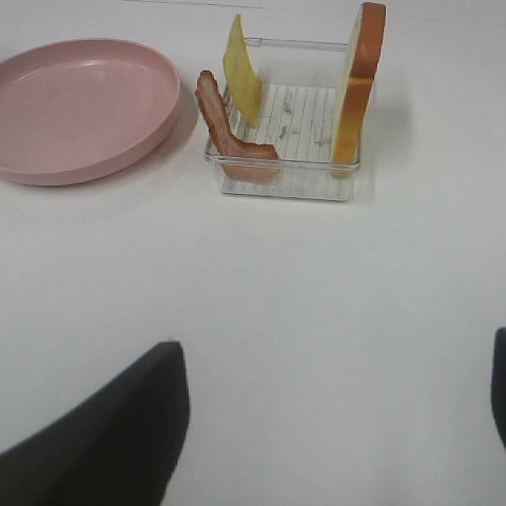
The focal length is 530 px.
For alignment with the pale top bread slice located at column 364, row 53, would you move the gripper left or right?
Right.
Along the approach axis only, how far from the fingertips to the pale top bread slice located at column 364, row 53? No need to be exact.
33 centimetres.
